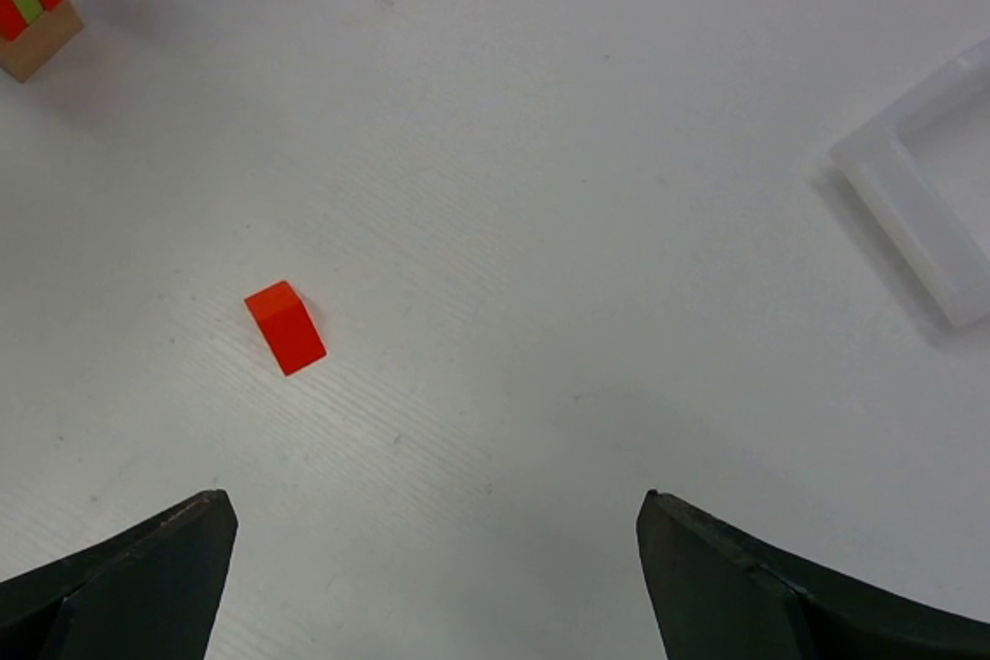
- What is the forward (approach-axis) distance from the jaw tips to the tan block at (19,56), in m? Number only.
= 0.299
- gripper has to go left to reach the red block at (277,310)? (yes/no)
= Yes
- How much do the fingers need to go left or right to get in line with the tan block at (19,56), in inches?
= left 8.8
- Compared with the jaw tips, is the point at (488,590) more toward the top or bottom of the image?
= Bottom
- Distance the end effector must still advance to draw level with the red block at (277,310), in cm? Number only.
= 17.8
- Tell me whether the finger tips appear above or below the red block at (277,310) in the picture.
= Below
